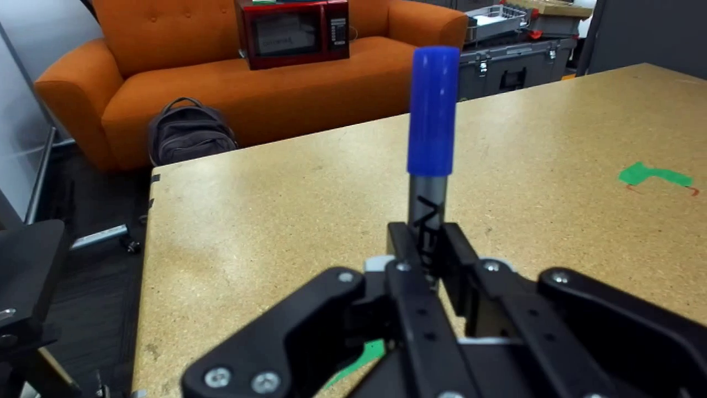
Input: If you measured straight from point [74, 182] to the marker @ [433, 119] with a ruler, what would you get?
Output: Approximately 211.9 centimetres
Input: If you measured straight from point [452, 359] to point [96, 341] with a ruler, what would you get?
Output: Approximately 133.1 centimetres
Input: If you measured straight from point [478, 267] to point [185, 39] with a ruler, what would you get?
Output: Approximately 198.4 centimetres
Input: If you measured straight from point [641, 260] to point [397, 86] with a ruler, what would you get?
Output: Approximately 152.0 centimetres
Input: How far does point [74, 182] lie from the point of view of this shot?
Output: Approximately 182.7 centimetres
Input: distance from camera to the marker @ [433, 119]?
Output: Approximately 14.4 centimetres
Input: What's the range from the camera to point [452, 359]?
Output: Approximately 8.0 centimetres
